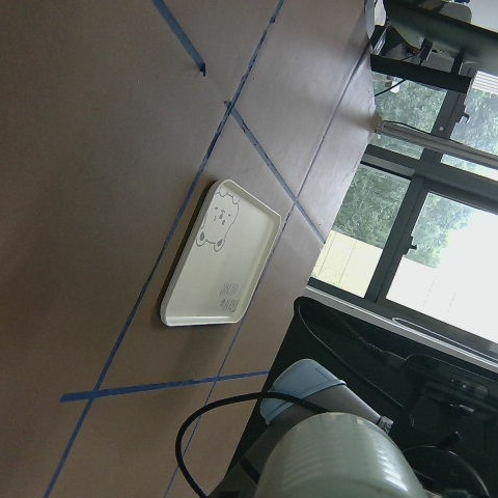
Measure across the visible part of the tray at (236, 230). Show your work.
Physical size ≈ 22.2 cm
Opposite edges: (196, 323), (250, 194)
Size in the image = √((250 - 196)² + (323 - 194)²) = 140 px
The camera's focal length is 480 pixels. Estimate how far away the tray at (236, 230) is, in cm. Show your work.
Distance from the camera = focal length × physical size / size in the image = 480 × 22.2 / 140 = 76.1 cm
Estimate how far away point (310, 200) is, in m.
1.105
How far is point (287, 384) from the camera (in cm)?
47.5
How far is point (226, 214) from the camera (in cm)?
72.7
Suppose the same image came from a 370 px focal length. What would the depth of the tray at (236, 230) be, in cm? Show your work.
Distance from the camera = focal length × physical size / size in the image = 370 × 22.2 / 140 = 58.7 cm
